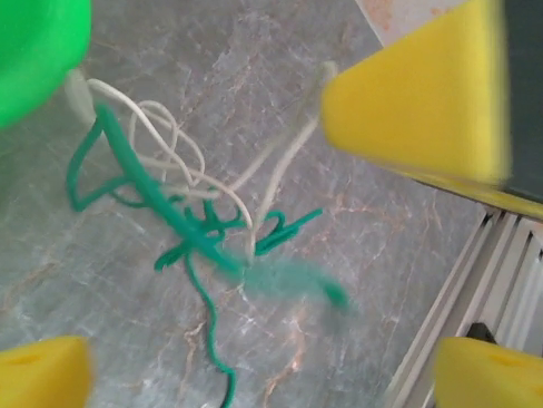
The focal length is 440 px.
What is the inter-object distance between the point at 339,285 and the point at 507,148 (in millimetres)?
278

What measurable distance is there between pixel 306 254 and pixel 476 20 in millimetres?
265

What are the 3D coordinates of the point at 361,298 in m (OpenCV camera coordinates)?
(0.072, 0.076, 0.357)

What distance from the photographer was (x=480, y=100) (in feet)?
0.258

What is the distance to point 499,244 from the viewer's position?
0.528m

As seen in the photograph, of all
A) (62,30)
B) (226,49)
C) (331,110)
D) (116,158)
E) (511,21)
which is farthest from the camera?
(226,49)

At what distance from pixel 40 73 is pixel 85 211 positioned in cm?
10.8

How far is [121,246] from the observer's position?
0.810 ft

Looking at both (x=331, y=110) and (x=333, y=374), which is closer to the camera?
(x=331, y=110)

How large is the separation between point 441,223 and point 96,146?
356 millimetres

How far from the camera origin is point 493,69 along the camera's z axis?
7.8cm

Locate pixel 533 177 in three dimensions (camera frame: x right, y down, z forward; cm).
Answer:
(4.7, -0.5, 7.9)

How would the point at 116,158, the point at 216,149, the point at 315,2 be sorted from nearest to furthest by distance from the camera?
1. the point at 116,158
2. the point at 216,149
3. the point at 315,2

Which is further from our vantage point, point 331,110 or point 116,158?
point 116,158

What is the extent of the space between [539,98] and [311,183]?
0.922ft

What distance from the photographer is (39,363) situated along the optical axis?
7.6cm

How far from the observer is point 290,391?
29.0 centimetres

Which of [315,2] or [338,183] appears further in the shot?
[315,2]

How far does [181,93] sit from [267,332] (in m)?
0.174

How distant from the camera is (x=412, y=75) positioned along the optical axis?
0.283 ft

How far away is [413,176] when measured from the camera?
0.101m

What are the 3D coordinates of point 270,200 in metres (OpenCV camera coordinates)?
(-0.001, -0.003, 0.324)

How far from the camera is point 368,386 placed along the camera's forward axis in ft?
1.097
